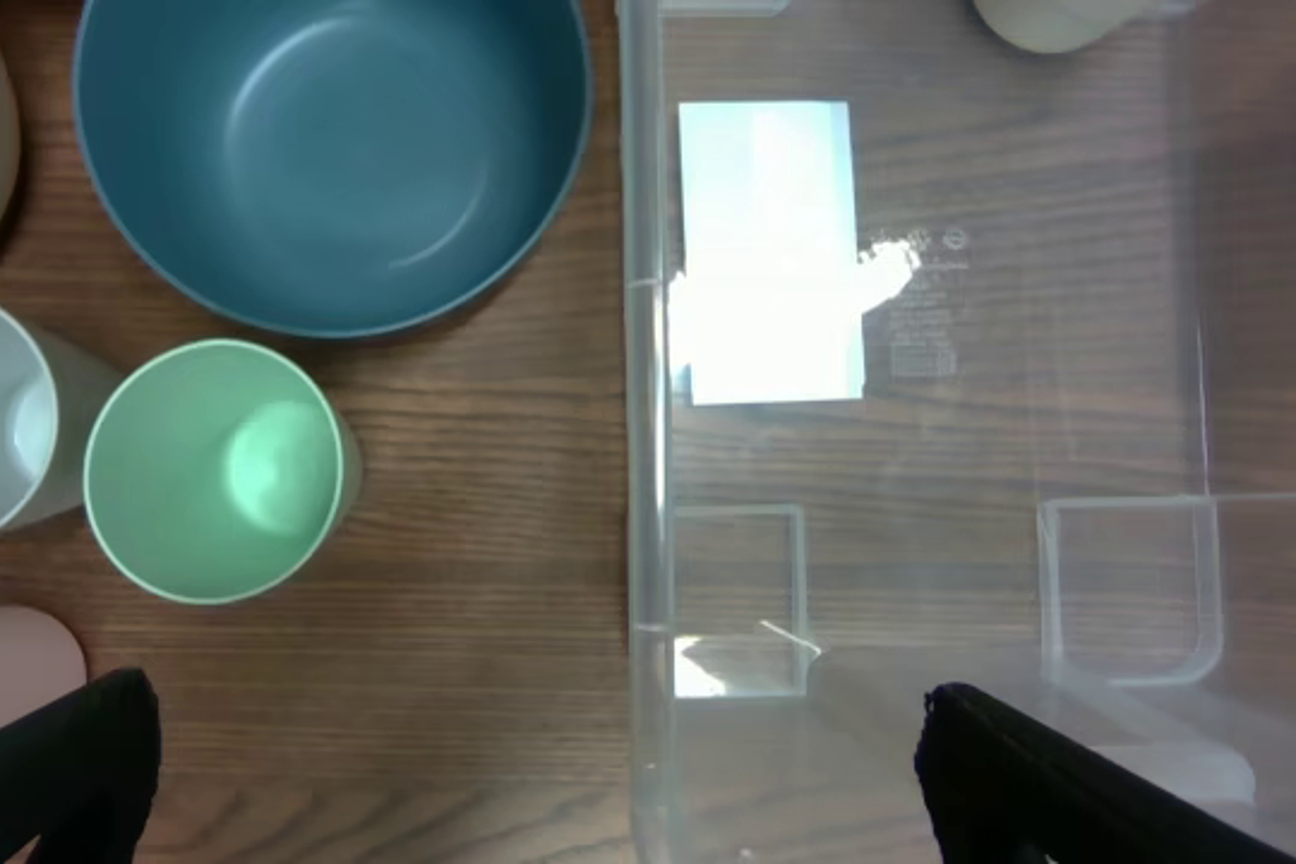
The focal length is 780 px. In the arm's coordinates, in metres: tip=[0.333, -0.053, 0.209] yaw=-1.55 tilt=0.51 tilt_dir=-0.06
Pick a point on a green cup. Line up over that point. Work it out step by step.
Green cup: at (224, 454)
Spot straight below the gripper: (520, 549)
Gap right in the picture ≈ -0.116 m
Gap up in the picture ≈ 0.036 m
Picture right, in the arm's axes = (cos(yaw), sin(yaw)) = (cos(-1.55), sin(-1.55)) = (0.021, -1.000)
Picture up, in the arm's axes = (-sin(yaw), cos(yaw)) = (1.000, 0.021)
Move = gap right × picture right + gap up × picture up = -0.116 × (0.021, -1.000) + 0.036 × (1.000, 0.021) = (0.034, 0.117) m
Goal = tip + move = (0.333, -0.053) + (0.034, 0.117) = (0.367, 0.064) m
Length of the move = √(0.034² + 0.117²) = 0.122 m
Lined up before moving (within 0.02 m)? 0.122 ≥ 0.02, so no
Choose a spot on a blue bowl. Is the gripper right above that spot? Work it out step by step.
Blue bowl: at (332, 142)
Spot straight below the gripper: (520, 549)
Gap right in the picture ≈ -0.079 m
Gap up in the picture ≈ 0.164 m
Picture right, in the arm's axes = (cos(yaw), sin(yaw)) = (cos(-1.55), sin(-1.55)) = (0.021, -1.000)
Picture up, in the arm's axes = (-sin(yaw), cos(yaw)) = (1.000, 0.021)
Move = gap right × picture right + gap up × picture up = -0.079 × (0.021, -1.000) + 0.164 × (1.000, 0.021) = (0.162, 0.082) m
Goal = tip + move = (0.333, -0.053) + (0.162, 0.082) = (0.495, 0.029) m
Length of the move = √(0.162² + 0.082²) = 0.182 m
Lined up (within 0.02 m)? 0.182 ≥ 0.02, so no
